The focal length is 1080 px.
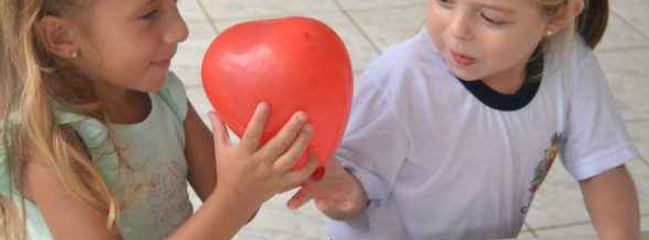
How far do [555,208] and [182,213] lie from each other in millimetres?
1366

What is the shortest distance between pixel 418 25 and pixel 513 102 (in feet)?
6.40

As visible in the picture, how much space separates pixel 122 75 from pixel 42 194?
14 cm

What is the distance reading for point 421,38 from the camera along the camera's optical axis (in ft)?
4.19

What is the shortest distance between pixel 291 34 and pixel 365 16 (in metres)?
2.35

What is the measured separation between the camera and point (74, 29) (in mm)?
1036

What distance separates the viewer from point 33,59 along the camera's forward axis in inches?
39.2

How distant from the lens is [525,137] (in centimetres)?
127

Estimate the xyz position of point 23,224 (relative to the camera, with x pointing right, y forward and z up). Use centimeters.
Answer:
(-30, 108, -11)

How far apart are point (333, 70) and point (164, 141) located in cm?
31

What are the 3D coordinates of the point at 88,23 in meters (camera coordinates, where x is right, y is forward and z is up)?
(-0.23, 1.03, 0.09)

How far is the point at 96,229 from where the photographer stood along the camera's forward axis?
1.01 metres

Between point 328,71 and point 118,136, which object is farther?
point 118,136

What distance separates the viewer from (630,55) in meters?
3.10

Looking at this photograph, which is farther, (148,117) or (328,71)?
(148,117)

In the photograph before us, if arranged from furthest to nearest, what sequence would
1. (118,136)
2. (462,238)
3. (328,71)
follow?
(462,238), (118,136), (328,71)

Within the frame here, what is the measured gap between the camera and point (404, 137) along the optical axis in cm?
126

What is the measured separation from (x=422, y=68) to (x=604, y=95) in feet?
0.74

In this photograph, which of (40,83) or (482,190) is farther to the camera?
(482,190)

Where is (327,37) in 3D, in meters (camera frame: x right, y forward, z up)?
(0.00, 0.92, 0.07)

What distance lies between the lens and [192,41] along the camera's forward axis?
299cm

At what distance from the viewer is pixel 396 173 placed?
50.7 inches

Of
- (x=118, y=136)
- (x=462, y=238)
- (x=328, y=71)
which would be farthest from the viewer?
(x=462, y=238)
